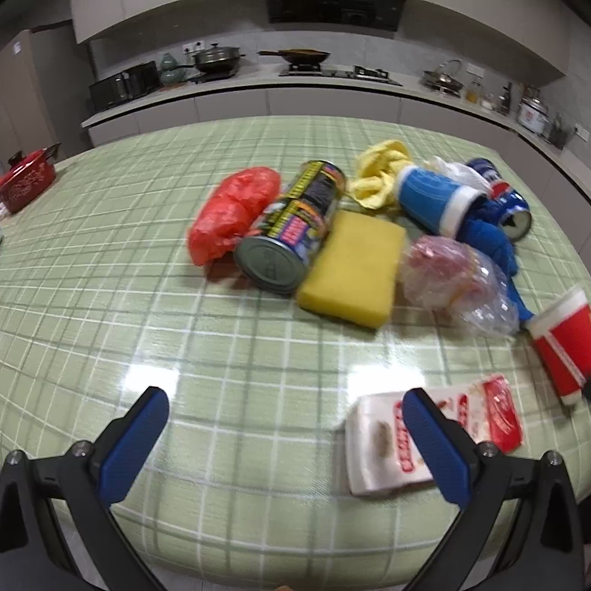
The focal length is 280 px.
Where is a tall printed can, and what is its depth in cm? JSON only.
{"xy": [290, 227], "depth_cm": 18.5}
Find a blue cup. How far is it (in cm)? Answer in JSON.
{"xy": [436, 197], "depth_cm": 20.5}
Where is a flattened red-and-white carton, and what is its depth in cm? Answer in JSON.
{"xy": [380, 443], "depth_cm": 11.8}
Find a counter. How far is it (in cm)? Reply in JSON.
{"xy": [62, 318], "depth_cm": 21.1}
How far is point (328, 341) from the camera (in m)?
0.19
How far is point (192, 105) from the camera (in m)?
1.30
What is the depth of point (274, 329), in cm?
19.6
